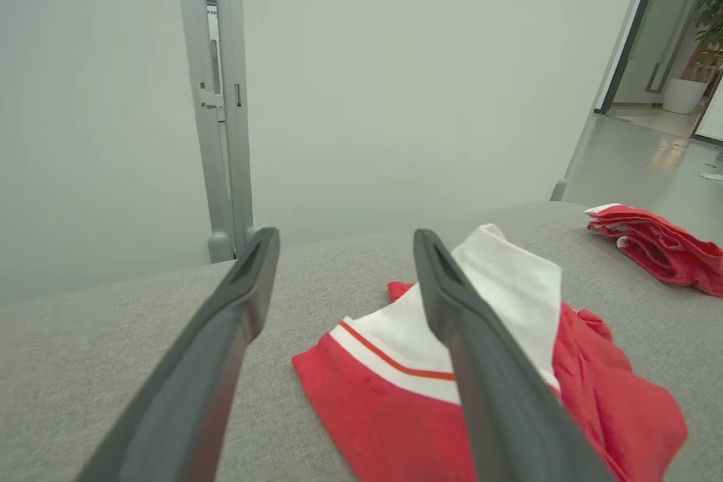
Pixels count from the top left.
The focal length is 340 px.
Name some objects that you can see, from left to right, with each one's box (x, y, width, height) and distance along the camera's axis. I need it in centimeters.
1. red and white cloth: [293, 225, 394, 257], 18.6 cm
2. folded red cloth: [293, 304, 394, 178], 17.1 cm

